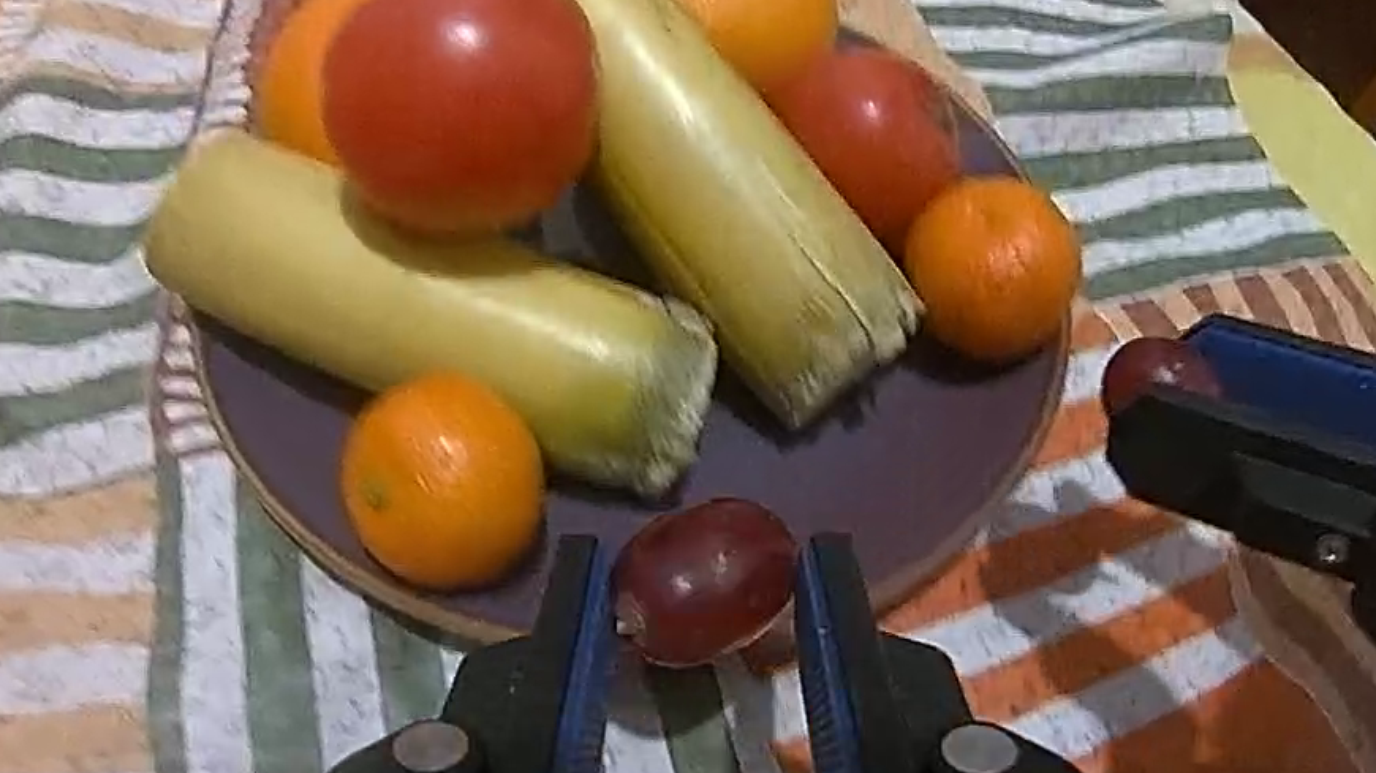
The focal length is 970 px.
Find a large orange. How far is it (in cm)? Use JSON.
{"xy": [440, 465], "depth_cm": 14.5}
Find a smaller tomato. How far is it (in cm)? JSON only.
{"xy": [870, 114], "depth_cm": 20.1}
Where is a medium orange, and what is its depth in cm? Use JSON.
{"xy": [994, 250], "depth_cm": 18.7}
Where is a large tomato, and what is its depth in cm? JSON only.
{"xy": [457, 86], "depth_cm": 14.2}
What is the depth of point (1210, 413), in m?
0.122
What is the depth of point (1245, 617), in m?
0.192
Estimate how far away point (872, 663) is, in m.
0.091
